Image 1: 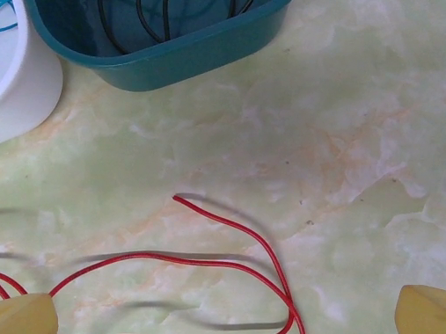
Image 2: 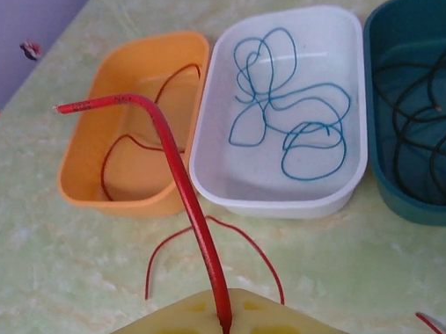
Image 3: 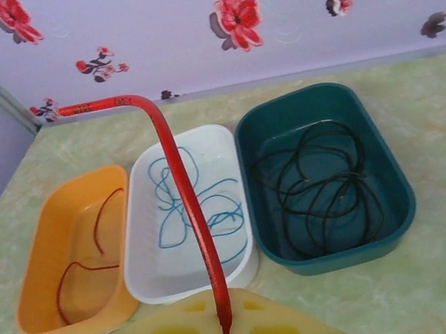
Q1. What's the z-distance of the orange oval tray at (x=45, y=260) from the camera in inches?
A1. 19.7 inches.

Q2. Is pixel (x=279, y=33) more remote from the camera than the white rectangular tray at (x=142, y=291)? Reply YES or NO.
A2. YES.

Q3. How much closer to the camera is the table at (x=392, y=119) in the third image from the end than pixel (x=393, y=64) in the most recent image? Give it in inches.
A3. 11.6 inches.

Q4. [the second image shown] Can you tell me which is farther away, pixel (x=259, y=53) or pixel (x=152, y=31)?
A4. Pixel (x=152, y=31).

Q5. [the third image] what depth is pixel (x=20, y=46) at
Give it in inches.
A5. 26.9 inches.

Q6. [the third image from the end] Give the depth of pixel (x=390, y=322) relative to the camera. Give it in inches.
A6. 8.2 inches.

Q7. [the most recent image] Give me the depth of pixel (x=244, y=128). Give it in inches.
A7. 19.0 inches.

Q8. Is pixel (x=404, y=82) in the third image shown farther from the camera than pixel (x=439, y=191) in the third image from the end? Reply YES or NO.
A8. YES.

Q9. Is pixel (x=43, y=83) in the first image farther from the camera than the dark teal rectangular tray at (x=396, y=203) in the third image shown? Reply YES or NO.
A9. NO.

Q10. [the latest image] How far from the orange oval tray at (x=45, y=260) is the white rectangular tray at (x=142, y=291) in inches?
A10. 7.8 inches.

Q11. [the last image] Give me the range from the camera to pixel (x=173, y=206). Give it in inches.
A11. 20.3 inches.

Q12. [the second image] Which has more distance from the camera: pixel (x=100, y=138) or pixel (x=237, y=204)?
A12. Pixel (x=100, y=138).

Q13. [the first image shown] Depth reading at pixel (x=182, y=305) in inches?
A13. 8.5 inches.

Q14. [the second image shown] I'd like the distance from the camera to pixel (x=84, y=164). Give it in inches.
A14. 16.5 inches.

